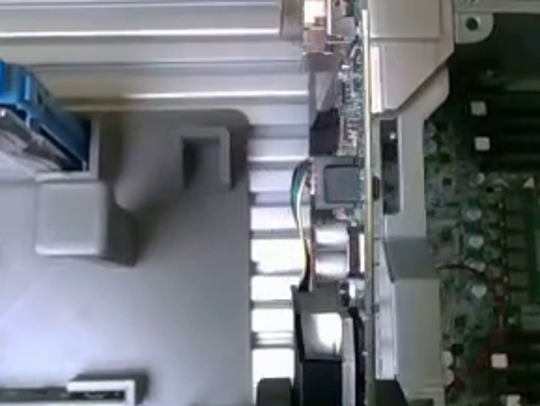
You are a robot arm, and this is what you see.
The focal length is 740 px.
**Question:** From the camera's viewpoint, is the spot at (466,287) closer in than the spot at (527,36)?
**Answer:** Nope

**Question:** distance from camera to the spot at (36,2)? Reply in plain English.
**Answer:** Measured from the camera, the spot at (36,2) is 44.4 cm away.

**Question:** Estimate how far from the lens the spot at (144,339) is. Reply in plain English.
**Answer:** Judging by eye, the spot at (144,339) is 41.4 cm from the camera.

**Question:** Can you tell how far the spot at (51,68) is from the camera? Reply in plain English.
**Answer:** The distance between the lens and the spot at (51,68) is 43.9 cm.

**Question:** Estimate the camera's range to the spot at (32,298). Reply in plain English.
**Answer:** From the viewpoint of this photo, the spot at (32,298) is 41.5 cm away.

